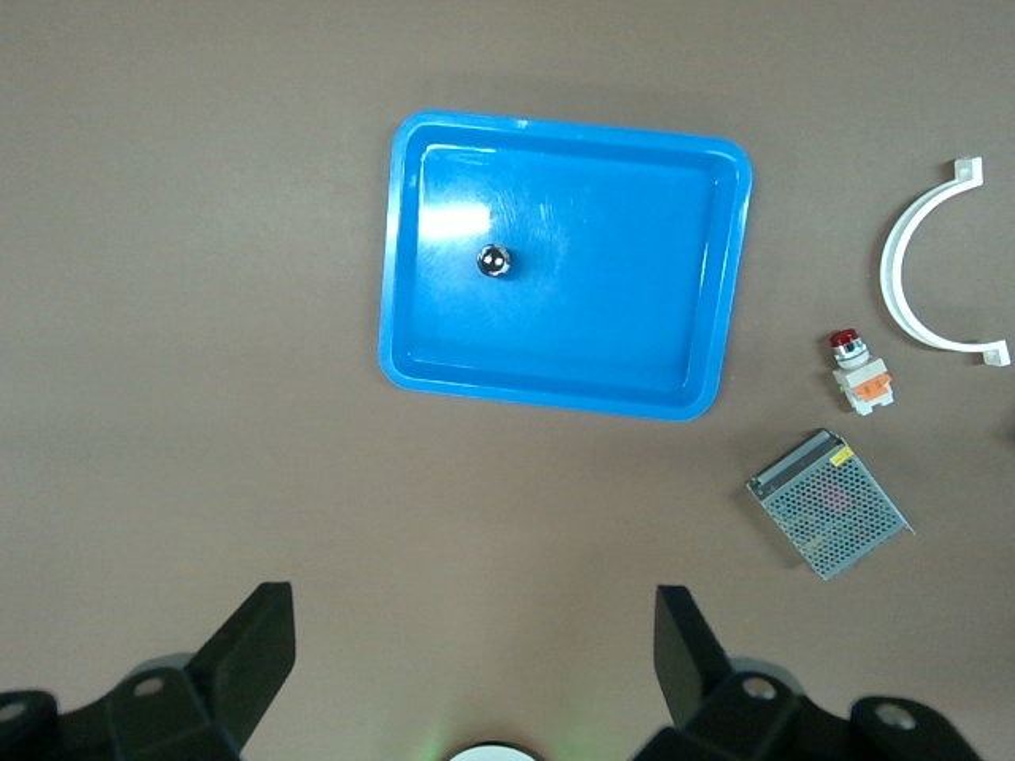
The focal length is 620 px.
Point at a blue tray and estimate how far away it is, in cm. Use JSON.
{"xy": [619, 222], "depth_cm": 59.8}
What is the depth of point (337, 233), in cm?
61.7
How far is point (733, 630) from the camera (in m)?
0.67
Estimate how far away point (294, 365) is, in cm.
64.4
